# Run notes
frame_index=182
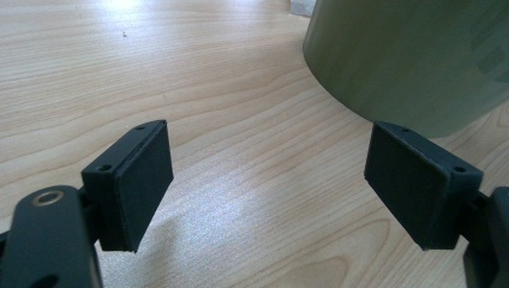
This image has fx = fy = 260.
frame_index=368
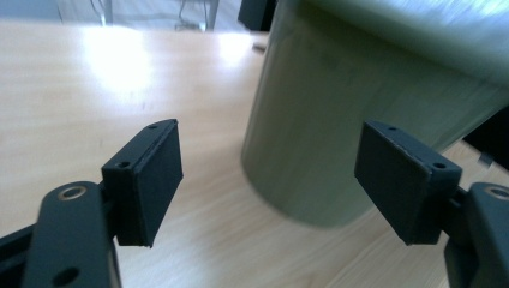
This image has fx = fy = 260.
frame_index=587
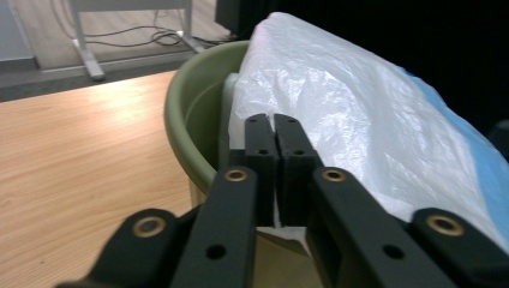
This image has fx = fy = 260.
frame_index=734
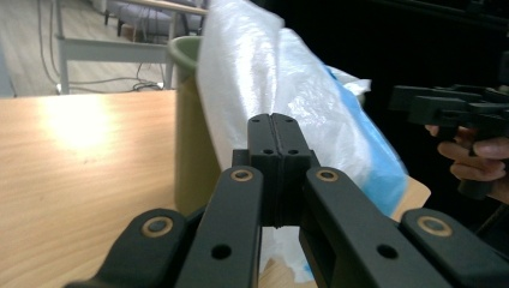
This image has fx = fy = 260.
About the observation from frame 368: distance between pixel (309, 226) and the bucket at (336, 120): 13 cm
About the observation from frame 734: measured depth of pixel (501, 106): 22 cm
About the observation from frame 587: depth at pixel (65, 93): 44 cm
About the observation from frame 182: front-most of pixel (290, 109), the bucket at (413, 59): the bucket at (413, 59)
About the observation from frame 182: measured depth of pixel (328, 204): 15 cm
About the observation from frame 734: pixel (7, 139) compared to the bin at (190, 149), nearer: the bin at (190, 149)
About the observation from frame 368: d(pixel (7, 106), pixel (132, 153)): 29 cm
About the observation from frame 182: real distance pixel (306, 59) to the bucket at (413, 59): 9 cm
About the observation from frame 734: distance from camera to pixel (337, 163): 14 cm
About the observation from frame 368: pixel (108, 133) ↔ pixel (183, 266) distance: 17 cm
